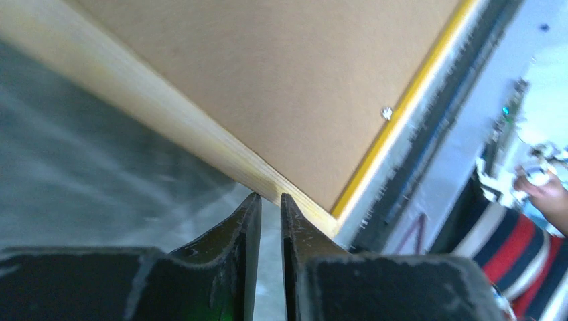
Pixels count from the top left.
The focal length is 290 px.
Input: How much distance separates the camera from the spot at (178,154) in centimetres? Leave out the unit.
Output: 12.7
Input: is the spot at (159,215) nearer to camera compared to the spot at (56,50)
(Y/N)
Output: N
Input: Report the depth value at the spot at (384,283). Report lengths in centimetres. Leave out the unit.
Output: 3.2
